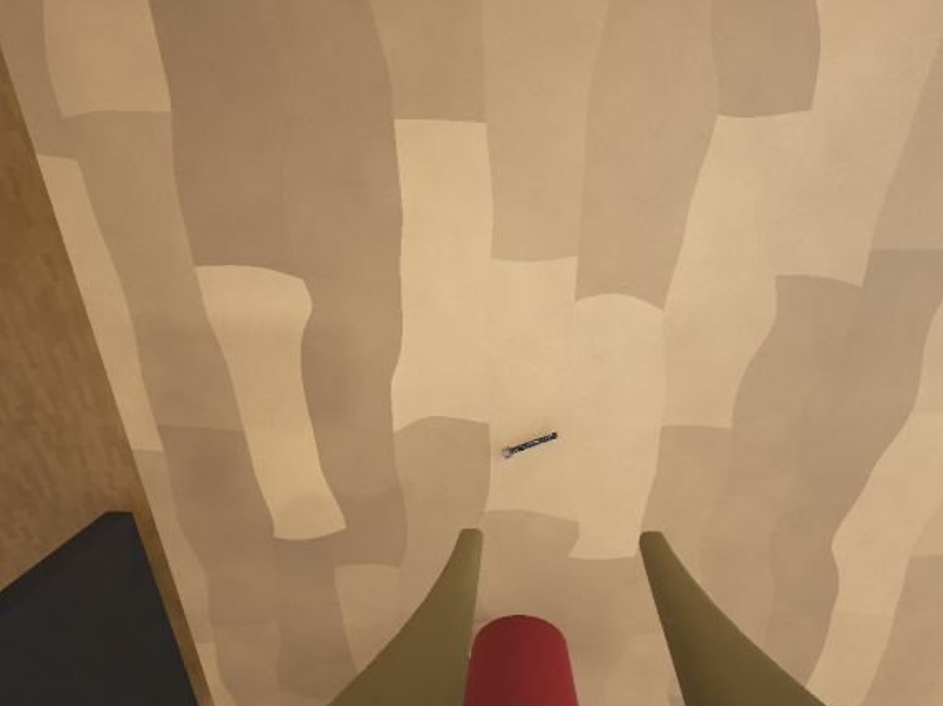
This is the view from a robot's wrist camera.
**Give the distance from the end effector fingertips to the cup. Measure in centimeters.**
12.5 centimetres

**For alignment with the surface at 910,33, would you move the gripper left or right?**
right

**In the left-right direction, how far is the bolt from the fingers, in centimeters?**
left by 0.5 centimetres

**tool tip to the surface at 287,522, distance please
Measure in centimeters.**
15.9 centimetres

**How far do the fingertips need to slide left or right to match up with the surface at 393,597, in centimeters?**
left by 7.7 centimetres

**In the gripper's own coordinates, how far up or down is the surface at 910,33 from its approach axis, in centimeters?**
up by 12.9 centimetres

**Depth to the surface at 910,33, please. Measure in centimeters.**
14.8 centimetres

